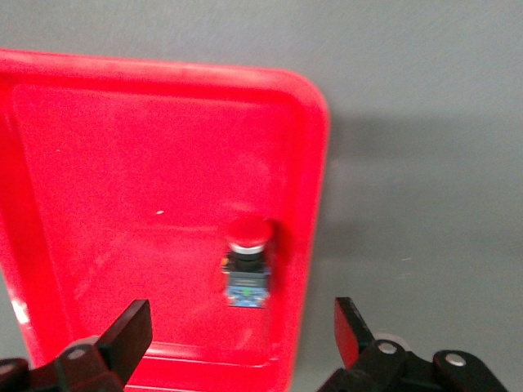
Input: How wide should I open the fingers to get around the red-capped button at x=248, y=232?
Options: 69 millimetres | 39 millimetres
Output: 39 millimetres
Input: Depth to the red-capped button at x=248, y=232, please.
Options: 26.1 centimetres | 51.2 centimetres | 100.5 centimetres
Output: 26.1 centimetres
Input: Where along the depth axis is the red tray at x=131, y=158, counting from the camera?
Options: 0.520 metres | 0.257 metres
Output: 0.257 metres
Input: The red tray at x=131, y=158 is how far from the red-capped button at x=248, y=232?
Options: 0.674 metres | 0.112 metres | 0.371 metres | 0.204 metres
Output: 0.112 metres
